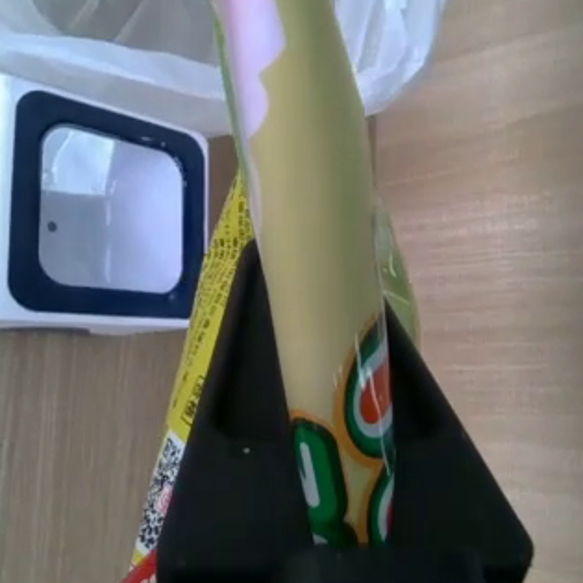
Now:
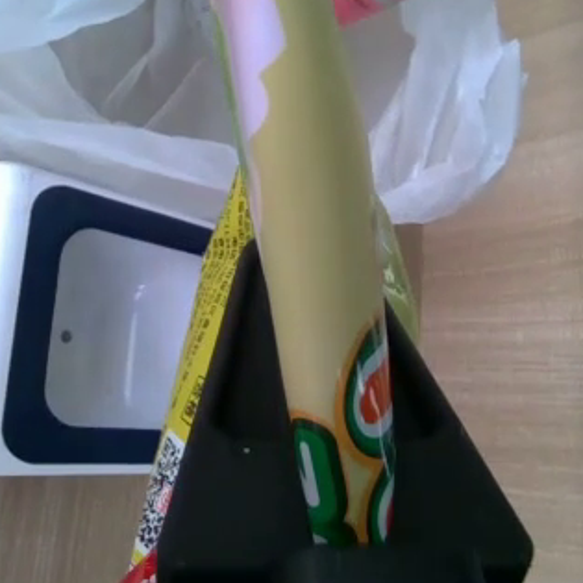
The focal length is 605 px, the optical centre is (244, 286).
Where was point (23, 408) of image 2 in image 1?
[22, 268]
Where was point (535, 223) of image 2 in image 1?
[474, 128]
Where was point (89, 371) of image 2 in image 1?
[74, 244]
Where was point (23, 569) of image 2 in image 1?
[33, 419]
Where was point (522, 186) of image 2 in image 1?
[463, 95]
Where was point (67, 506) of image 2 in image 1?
[65, 371]
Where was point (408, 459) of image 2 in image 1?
on the gripper
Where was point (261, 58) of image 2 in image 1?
on the gripper
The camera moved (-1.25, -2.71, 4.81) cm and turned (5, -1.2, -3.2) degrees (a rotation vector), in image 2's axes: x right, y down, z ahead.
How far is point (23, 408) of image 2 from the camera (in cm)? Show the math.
Same point in image 1: (22, 268)
Lens distortion: small
With the camera's turn undone = (22, 268) rotated by (-5, 1.2, 3.2) degrees = (36, 309)
Shift in y = 309 - 408 = -99 px
Pixels from centre = 309 - 286 = 23 px
Depth = (focal length * move down - pixels from centre * move ahead) / shift = (605 * (-2.71) - 23 * 4.81) / (-99) = (-1639.55 - 110.63) / (-99) = -1750.18 / (-99) = 17.7 cm
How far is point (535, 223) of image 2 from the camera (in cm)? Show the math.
Same point in image 1: (474, 128)
Lens distortion: small
With the camera's turn undone = (474, 128) rotated by (-5, 1.2, 3.2) degrees = (491, 195)
Shift in x = 491 - 535 = -44 px
Pixels from centre = 491 - 244 = 247 px
Depth = (focal length * move right - pixels from centre * move ahead) / shift = (605 * (-1.25) - 247 * 4.81) / (-44) = (-756.25 - 1188.07) / (-44) = -1944.32 / (-44) = 44.2 cm
